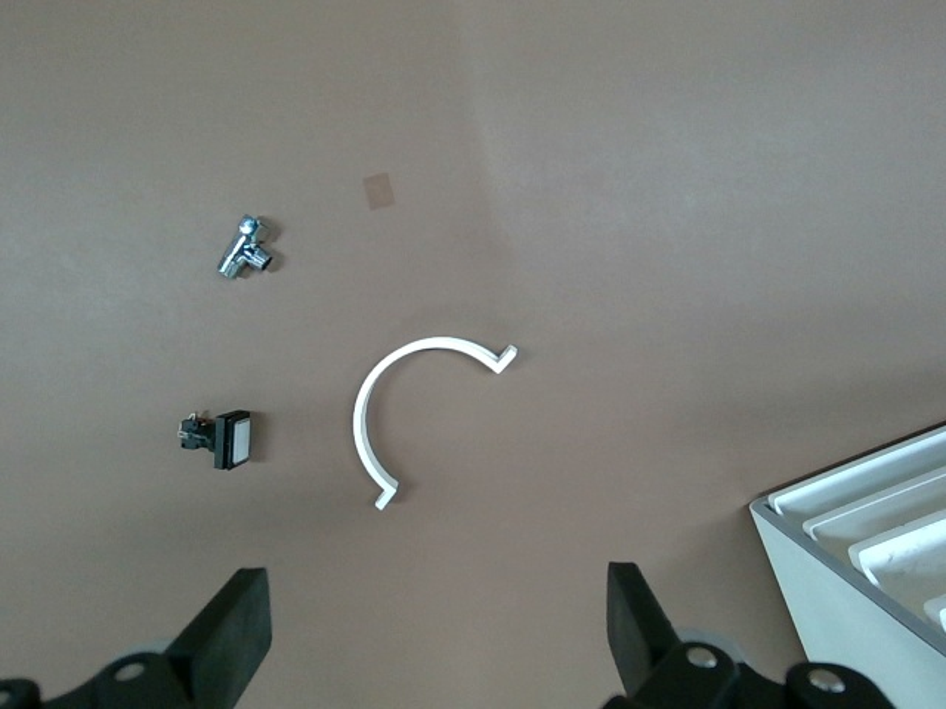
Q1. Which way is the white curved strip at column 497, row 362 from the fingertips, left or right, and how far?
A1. 28 millimeters right

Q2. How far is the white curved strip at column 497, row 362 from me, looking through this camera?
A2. 536 millimeters

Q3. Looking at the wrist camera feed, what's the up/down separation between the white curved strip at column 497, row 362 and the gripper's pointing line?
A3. 28 millimeters up

